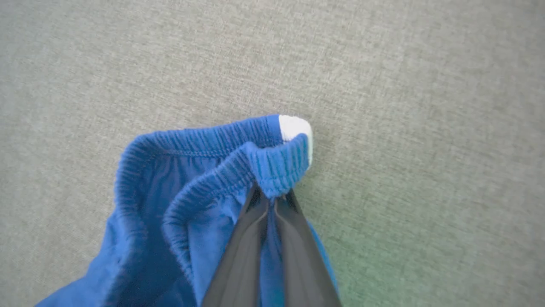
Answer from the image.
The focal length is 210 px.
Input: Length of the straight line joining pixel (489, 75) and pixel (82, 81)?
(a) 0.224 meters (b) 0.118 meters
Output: a
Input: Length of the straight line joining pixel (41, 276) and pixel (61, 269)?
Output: 0.022 meters
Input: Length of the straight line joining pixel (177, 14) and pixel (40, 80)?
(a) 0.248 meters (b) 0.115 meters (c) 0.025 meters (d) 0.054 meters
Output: b
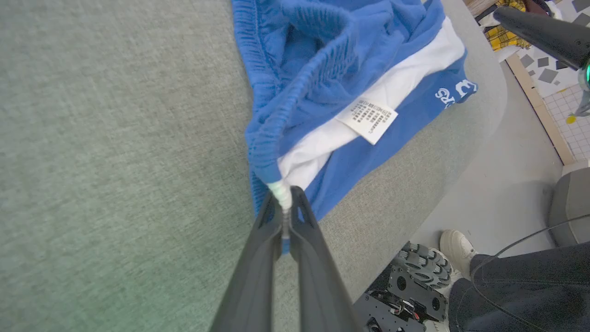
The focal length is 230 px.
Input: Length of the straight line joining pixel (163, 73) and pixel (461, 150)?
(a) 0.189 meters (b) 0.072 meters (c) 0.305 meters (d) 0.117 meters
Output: c
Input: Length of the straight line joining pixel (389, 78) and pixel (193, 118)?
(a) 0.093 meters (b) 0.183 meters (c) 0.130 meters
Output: c
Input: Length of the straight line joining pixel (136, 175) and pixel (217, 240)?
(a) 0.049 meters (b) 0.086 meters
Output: a
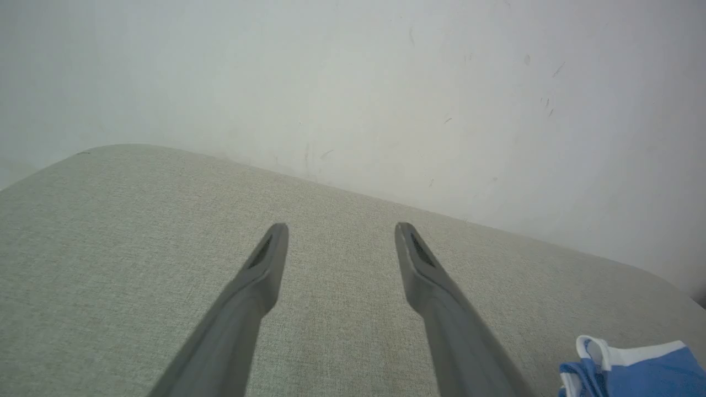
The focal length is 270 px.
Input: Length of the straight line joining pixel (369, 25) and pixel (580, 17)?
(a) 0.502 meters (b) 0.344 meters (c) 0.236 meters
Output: b
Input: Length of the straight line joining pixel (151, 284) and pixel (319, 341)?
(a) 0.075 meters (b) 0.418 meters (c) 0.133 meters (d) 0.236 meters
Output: c
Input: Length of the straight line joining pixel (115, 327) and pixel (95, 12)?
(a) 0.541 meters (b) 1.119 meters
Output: a
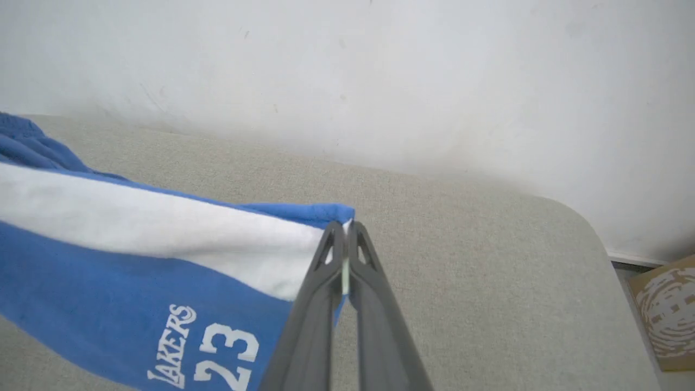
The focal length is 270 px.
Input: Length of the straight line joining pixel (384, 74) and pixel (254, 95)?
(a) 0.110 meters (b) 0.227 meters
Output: b
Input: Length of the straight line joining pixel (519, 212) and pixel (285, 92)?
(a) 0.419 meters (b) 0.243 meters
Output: a
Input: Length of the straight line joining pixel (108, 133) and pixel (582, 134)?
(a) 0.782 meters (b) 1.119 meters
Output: a
